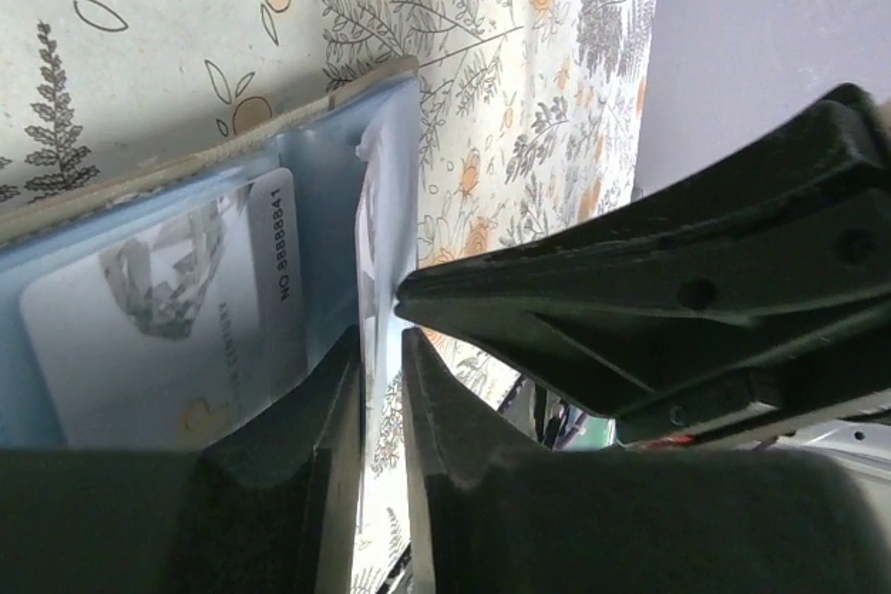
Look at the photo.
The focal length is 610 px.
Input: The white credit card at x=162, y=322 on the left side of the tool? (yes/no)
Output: yes
